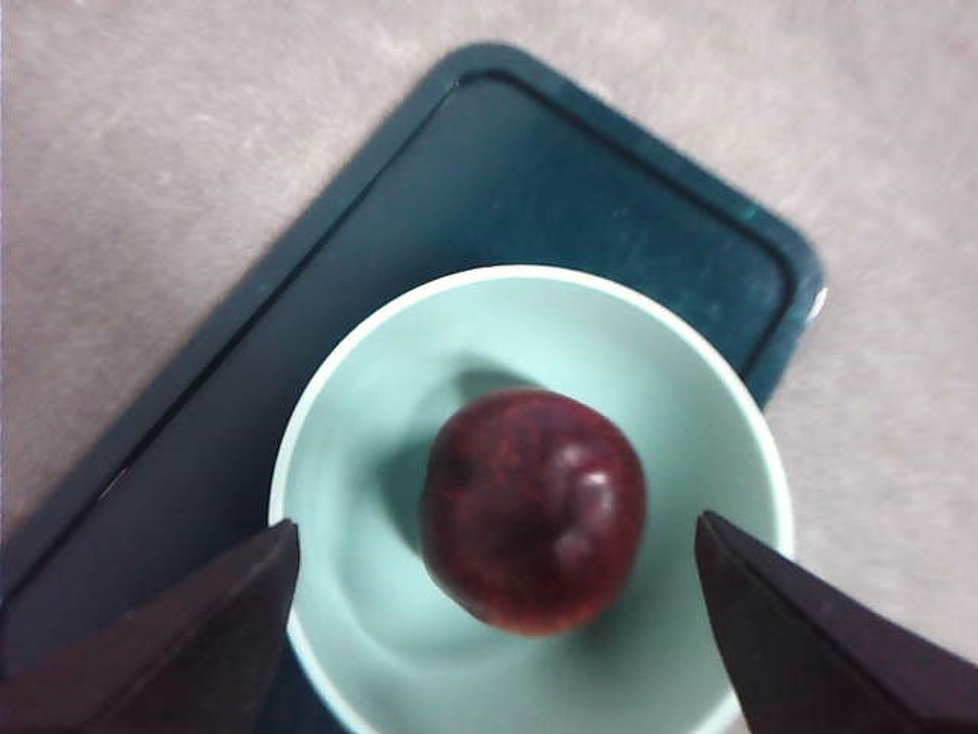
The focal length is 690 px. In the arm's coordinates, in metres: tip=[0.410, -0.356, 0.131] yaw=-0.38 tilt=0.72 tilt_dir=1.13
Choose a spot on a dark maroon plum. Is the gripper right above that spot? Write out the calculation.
Dark maroon plum: at (534, 509)
Going straight down, the gripper lands at: (495, 557)
Error right in the picture ~ 0.009 m
Error up in the picture ~ 0.010 m
Picture right, in the arm's axes = (cos(yaw), sin(yaw)) = (cos(-0.38), sin(-0.38)) = (0.929, -0.371)
Picture up, in the arm's axes = (-sin(yaw), cos(yaw)) = (0.371, 0.929)
Move = error right * picture right + error up * picture up = 0.009 * (0.929, -0.371) + 0.010 * (0.371, 0.929) = (0.012, 0.006) m
Goal = tip + move = (0.410, -0.356) + (0.012, 0.006) = (0.422, -0.350) m
Length of the move = sqrt(0.012**2 + 0.006**2) = 0.013 m
Lined up (within 0.02 m)? 0.013 < 0.02, so yes
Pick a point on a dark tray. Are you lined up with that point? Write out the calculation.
Dark tray: at (579, 184)
Going straight down, the gripper lands at: (495, 557)
Error right in the picture ~ 0.033 m
Error up in the picture ~ 0.138 m
Picture right, in the arm's axes = (cos(yaw), sin(yaw)) = (cos(-0.38), sin(-0.38)) = (0.929, -0.371)
Picture up, in the arm's axes = (-sin(yaw), cos(yaw)) = (0.371, 0.929)
Move = error right * picture right + error up * picture up = 0.033 * (0.929, -0.371) + 0.138 * (0.371, 0.929) = (0.082, 0.116) m
Goal = tip + move = (0.410, -0.356) + (0.082, 0.116) = (0.492, -0.240) m
Length of the move = sqrt(0.082**2 + 0.116**2) = 0.142 m
Lined up (within 0.02 m)? 0.142 >= 0.02, so no
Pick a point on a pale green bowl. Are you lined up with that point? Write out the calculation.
Pale green bowl: at (382, 383)
Going straight down, the gripper lands at: (495, 557)
Error right in the picture ~ -0.031 m
Error up in the picture ~ 0.048 m
Picture right, in the arm's axes = (cos(yaw), sin(yaw)) = (cos(-0.38), sin(-0.38)) = (0.929, -0.371)
Picture up, in the arm's axes = (-sin(yaw), cos(yaw)) = (0.371, 0.929)
Move = error right * picture right + error up * picture up = -0.031 * (0.929, -0.371) + 0.048 * (0.371, 0.929) = (-0.011, 0.056) m
Goal = tip + move = (0.410, -0.356) + (-0.011, 0.056) = (0.399, -0.300) m
Length of the move = sqrt((-0.011)**2 + 0.056**2) = 0.057 m
Lined up (within 0.02 m)? 0.057 >= 0.02, so no
